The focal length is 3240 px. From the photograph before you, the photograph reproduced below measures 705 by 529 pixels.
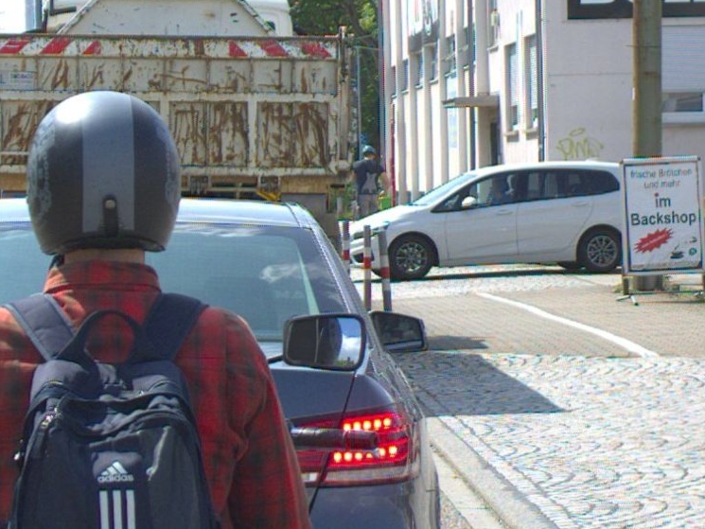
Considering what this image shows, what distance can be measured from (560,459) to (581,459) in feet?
0.37

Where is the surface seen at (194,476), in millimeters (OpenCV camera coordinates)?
(-225, 299, 4598)

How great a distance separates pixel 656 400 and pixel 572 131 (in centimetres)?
2905

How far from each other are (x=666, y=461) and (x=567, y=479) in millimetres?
1033

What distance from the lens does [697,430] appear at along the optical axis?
18.7 m

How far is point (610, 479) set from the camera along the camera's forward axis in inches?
625

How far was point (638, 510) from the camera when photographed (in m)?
14.6

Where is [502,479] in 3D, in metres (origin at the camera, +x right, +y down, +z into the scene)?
(0.75, 1.07, 16.30)

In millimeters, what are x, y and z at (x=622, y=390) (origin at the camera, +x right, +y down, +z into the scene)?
(1819, 845, 22015)

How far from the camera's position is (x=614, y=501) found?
1497 cm

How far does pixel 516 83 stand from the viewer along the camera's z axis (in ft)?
196

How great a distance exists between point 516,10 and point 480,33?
7981mm

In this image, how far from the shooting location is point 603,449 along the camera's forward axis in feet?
57.8

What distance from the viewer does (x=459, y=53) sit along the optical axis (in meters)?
72.5

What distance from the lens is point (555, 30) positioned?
5232 cm

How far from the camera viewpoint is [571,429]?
754 inches
